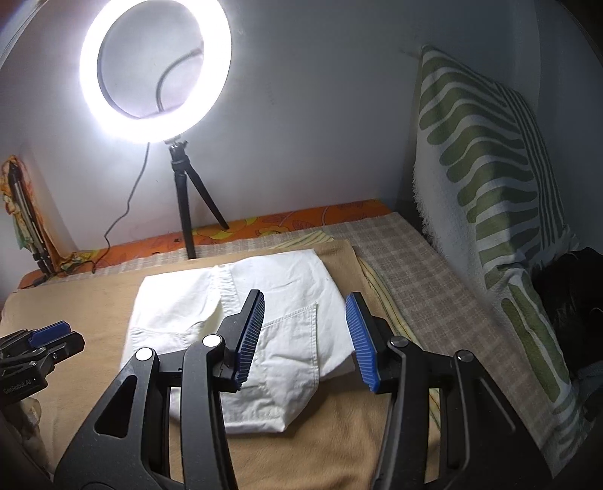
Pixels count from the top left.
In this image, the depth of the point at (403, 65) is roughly 34.9 cm.
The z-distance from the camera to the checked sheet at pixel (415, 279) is 32.7 cm.
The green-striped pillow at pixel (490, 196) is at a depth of 30.3 cm.
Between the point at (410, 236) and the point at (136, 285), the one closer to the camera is the point at (136, 285).
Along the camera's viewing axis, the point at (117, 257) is 37.8 cm out.
